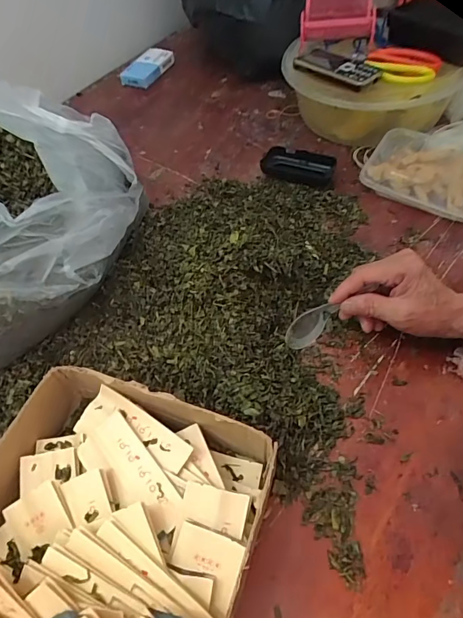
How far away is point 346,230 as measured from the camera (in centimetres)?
55.8

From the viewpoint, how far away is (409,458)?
39.9 cm

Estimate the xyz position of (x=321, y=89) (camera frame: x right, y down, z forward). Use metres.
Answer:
(0.126, -0.307, 0.591)

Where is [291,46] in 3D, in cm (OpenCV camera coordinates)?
(9.1, -39.7, 64.0)

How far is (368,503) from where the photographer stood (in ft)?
1.243

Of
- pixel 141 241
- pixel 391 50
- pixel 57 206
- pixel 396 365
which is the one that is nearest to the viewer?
pixel 57 206

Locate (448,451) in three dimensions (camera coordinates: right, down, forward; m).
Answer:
(0.205, 0.135, 0.399)

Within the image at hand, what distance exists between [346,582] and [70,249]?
0.378 meters

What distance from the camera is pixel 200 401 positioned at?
16.99 inches

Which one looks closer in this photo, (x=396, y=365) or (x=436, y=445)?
(x=436, y=445)

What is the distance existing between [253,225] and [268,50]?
43.7 centimetres

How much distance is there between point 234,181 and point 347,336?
299mm

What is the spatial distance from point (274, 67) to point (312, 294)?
525mm

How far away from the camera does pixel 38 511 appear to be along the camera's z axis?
34.3 cm

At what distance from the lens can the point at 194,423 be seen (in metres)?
0.389

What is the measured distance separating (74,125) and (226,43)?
1.312ft

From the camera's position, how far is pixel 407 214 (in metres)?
0.570

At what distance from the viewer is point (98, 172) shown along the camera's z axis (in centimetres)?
49.6

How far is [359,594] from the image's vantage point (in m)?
0.343

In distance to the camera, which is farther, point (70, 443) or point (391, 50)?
point (391, 50)

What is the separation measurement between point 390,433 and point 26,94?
1.852ft

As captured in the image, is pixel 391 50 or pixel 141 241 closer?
pixel 141 241

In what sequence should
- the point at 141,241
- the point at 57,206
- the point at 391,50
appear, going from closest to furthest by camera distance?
the point at 57,206 < the point at 141,241 < the point at 391,50
